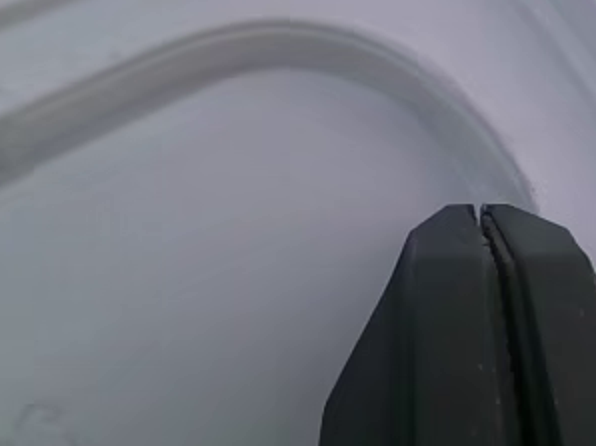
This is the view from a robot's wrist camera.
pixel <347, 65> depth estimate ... 11 centimeters
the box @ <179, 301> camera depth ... 10 centimeters
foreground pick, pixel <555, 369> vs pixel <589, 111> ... Pixel <555, 369>
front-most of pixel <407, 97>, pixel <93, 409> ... Pixel <93, 409>
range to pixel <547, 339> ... 6 centimeters
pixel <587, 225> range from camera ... 11 centimeters
